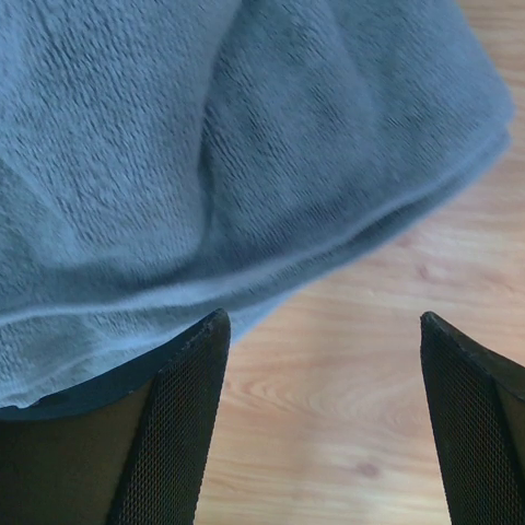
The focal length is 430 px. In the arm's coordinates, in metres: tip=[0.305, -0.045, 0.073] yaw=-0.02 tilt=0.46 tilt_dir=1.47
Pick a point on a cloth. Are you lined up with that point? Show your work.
Cloth: at (183, 159)
Spot straight below the gripper: (322, 273)
Offset right in the image ≈ -0.047 m
Offset up in the image ≈ 0.054 m
Image right, in the arm's axes = (cos(yaw), sin(yaw)) = (cos(-0.02), sin(-0.02)) = (1.000, -0.020)
Image up, in the arm's axes = (-sin(yaw), cos(yaw)) = (0.020, 1.000)
Move = offset right × image right + offset up × image up = -0.047 × (1.000, -0.020) + 0.054 × (0.020, 1.000) = (-0.046, 0.055) m
Target = tip + move = (0.305, -0.045) + (-0.046, 0.055) = (0.259, 0.010) m
Distance to move = √((-0.046)² + 0.055²) = 0.072 m
Lined up (within 0.02 m)? 0.072 ≥ 0.02, so no
